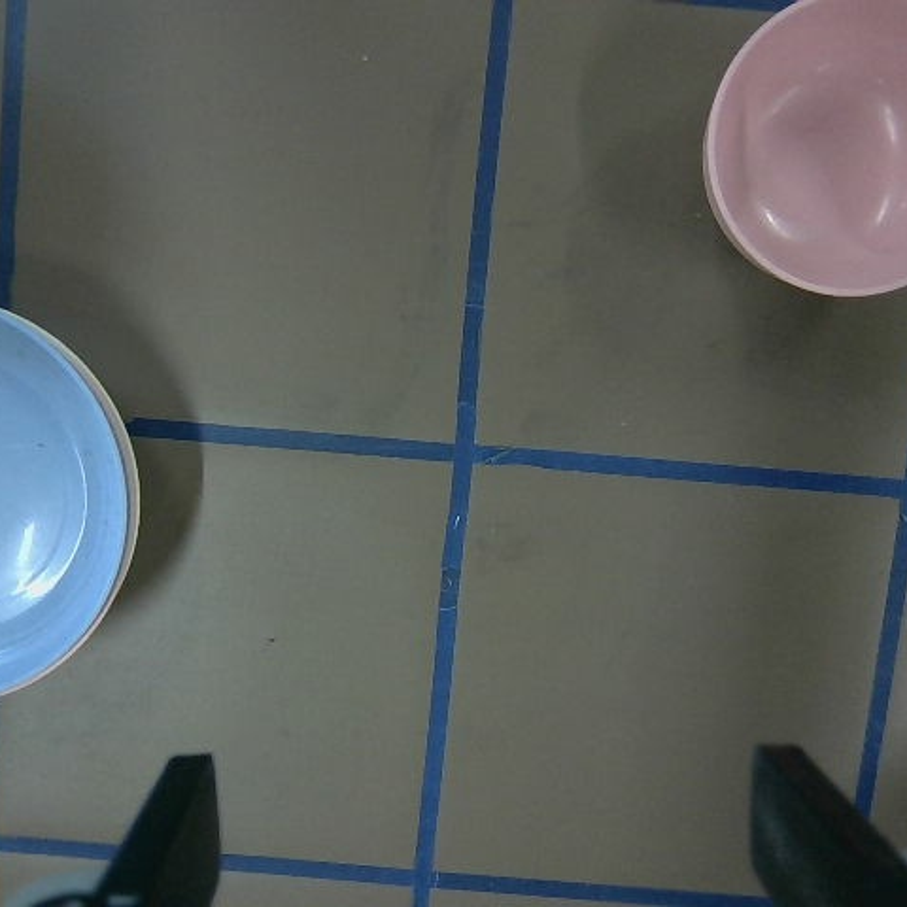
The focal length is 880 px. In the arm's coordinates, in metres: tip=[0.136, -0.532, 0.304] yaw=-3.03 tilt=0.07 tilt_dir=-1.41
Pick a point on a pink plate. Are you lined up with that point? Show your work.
Pink plate: at (856, 133)
Spot straight below the gripper: (441, 538)
Offset right in the image ≈ 0.211 m
Offset up in the image ≈ 0.200 m
Image right, in the arm's axes = (cos(yaw), sin(yaw)) = (cos(-3.03), sin(-3.03)) = (-0.994, -0.111)
Image up, in the arm's axes = (-sin(yaw), cos(yaw)) = (0.111, -0.994)
Move = offset right × image right + offset up × image up = 0.211 × (-0.994, -0.111) + 0.200 × (0.111, -0.994) = (-0.188, -0.222) m
New position = tip + move = (0.136, -0.532) + (-0.188, -0.222) = (-0.052, -0.754) m
Length of the move = √((-0.188)² + (-0.222)²) = 0.291 m
Lined up (within 0.02 m)? 0.291 ≥ 0.02, so no
